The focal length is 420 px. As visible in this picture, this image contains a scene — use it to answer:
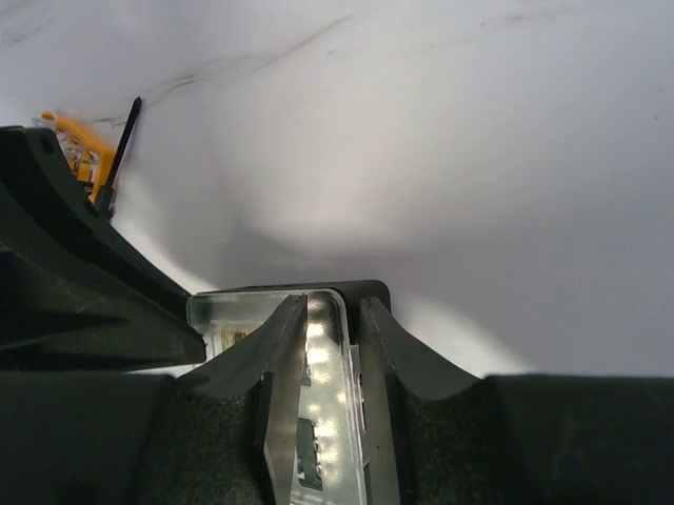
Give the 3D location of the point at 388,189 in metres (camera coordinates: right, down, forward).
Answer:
(0.020, -0.027, 0.170)

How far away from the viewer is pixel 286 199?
202 millimetres

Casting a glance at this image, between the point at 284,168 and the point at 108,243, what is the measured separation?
0.281ft

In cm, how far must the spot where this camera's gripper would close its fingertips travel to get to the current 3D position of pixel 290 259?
5.9

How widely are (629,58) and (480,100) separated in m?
0.044

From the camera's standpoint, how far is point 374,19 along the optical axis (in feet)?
0.555

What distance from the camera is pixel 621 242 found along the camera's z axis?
12.6 cm

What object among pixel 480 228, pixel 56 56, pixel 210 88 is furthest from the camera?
pixel 56 56

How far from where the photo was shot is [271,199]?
0.681ft

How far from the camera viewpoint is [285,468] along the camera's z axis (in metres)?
0.095

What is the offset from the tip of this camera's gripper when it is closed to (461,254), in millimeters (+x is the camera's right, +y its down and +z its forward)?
(51, -18, 5)

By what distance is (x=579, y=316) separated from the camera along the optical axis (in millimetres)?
133

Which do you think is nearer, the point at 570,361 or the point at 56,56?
the point at 570,361

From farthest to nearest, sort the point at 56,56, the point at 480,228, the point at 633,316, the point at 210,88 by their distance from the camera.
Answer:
the point at 56,56, the point at 210,88, the point at 480,228, the point at 633,316

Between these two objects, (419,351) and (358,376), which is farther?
(358,376)

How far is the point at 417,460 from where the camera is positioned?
5.7 centimetres

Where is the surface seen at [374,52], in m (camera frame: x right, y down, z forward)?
(0.014, -0.084, 0.170)

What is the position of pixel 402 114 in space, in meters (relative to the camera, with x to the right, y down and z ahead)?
(0.025, -0.056, 0.164)

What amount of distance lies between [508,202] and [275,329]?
0.092m

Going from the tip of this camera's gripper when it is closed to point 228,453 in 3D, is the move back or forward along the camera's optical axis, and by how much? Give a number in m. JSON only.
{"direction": "back", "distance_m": 0.094}

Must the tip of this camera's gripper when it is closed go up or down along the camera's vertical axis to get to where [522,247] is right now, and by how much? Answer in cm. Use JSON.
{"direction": "up", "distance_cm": 2.1}

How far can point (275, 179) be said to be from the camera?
0.205 meters

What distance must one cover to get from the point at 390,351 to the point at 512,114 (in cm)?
9.8

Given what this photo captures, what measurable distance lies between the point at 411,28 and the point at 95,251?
15.9cm

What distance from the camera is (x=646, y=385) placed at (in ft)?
0.110

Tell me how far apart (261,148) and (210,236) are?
6.1 cm
